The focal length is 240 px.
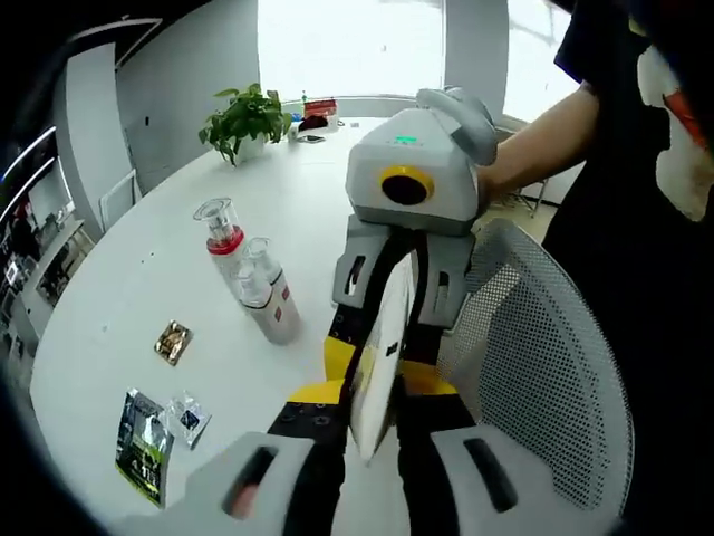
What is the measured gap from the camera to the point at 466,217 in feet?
0.397

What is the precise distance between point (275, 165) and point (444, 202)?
0.811 m

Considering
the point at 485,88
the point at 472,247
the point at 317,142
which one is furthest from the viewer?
the point at 485,88

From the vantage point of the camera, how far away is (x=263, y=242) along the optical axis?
0.748 ft

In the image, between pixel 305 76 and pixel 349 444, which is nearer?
pixel 349 444

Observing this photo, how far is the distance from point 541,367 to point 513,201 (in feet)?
8.770

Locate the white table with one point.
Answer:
[133,279]

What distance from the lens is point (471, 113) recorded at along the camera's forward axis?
0.305 ft

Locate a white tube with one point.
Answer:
(380, 356)

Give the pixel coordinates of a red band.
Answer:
(225, 246)

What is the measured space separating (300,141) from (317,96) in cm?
138.6

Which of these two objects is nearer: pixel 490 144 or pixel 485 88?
pixel 490 144

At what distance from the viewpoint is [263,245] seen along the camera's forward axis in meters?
0.225

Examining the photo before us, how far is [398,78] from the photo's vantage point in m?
1.703

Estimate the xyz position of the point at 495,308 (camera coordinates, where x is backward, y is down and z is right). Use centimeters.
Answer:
(-20.8, 4.1, 13.3)

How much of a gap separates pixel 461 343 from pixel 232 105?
1025mm

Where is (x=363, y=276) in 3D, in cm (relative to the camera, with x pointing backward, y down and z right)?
(-15.2, 0.6, 0.0)

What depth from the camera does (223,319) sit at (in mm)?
298

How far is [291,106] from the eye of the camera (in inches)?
73.59

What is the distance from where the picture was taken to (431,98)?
0.106 m
